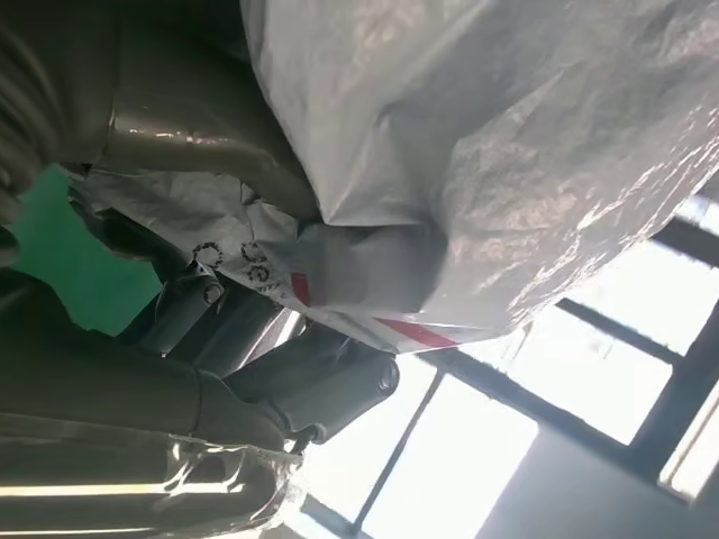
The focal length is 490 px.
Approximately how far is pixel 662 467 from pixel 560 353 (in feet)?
1.878

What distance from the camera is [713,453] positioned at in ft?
6.078

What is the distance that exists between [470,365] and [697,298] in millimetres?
929

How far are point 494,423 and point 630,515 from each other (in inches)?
24.12

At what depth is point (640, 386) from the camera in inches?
76.85

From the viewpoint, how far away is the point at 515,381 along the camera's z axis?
2.066 m

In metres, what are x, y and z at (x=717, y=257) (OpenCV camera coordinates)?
(1.402, -0.046, 1.892)

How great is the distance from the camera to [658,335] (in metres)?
1.943

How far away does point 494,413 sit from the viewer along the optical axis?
82.21 inches

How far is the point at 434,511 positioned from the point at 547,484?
0.507 metres

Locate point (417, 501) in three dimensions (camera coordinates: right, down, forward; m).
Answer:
(0.262, 1.050, 2.167)

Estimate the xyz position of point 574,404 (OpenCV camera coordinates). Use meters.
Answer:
(0.902, 0.568, 2.020)

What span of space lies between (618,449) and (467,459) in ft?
1.985

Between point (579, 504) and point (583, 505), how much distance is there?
1.7 cm

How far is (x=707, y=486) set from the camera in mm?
1842

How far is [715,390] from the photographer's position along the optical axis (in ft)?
6.095

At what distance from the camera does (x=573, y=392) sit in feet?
6.641

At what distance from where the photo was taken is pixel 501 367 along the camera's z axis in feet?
6.936
